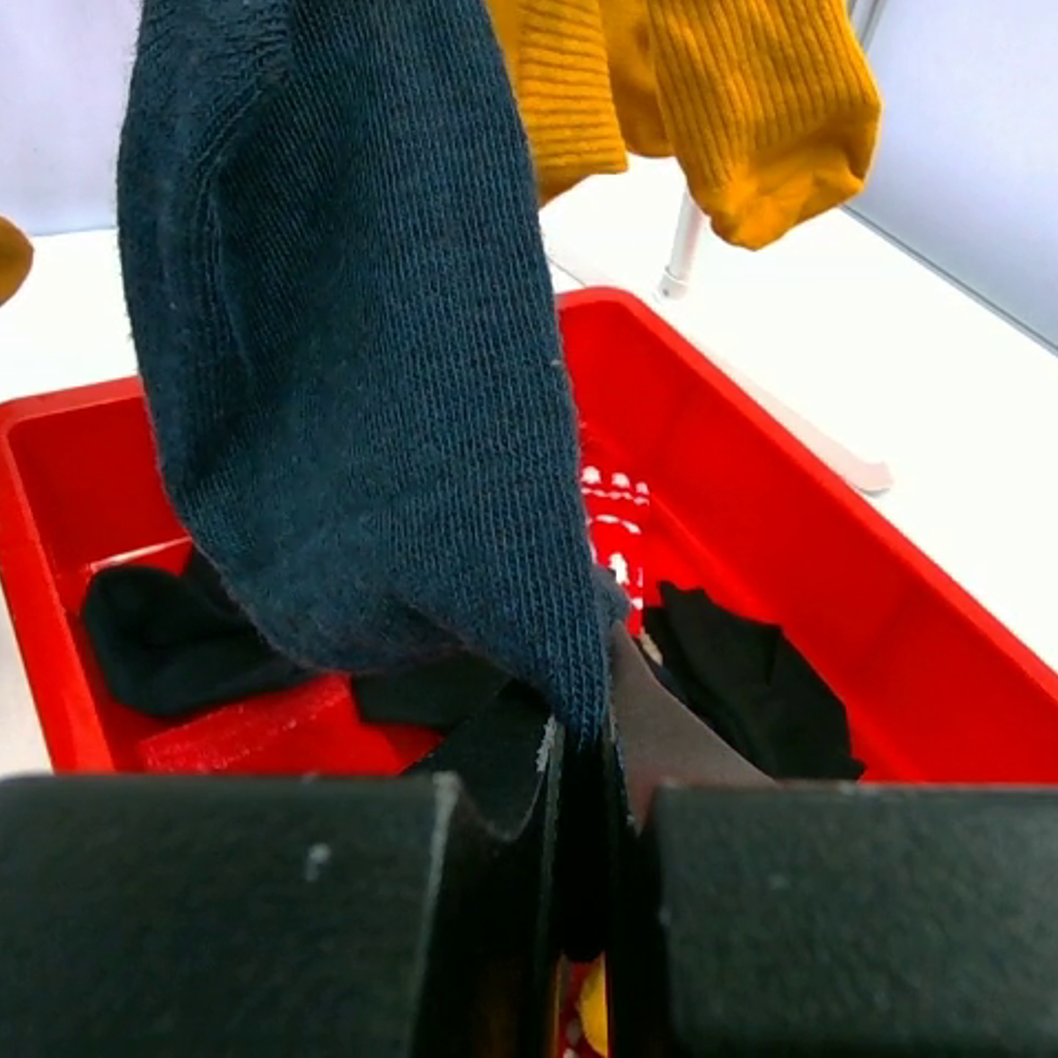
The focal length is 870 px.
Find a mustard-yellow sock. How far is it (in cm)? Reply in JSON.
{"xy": [767, 96], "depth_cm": 24.6}
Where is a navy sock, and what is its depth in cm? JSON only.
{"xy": [341, 297], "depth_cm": 11.5}
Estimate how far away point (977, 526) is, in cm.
48.1
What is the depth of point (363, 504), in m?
0.115
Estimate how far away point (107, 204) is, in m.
0.542
